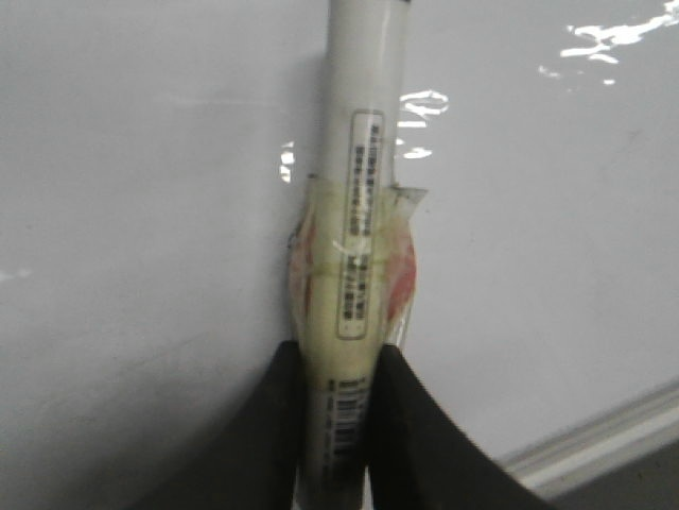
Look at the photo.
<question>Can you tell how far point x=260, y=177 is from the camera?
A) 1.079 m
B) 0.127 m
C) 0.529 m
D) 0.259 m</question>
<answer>B) 0.127 m</answer>
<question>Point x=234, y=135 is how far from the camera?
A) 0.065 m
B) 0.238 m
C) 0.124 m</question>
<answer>C) 0.124 m</answer>
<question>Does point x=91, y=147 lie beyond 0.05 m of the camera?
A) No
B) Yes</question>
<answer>B) Yes</answer>
